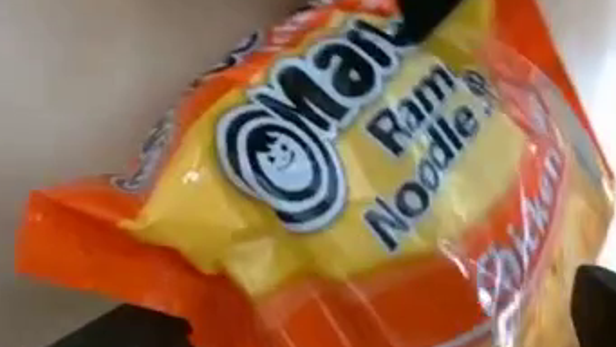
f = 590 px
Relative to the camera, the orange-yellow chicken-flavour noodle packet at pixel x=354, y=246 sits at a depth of 9.6cm.
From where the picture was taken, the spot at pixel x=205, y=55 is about 12.7cm away.
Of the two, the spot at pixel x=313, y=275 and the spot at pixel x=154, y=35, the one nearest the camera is the spot at pixel x=313, y=275.
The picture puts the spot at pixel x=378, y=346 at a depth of 9.7cm.
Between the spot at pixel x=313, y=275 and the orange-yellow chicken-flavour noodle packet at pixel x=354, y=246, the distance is 0.9cm.
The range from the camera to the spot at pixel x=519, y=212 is 11.9cm.
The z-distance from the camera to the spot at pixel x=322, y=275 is 9.4cm.
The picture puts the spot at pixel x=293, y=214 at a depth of 9.2cm.
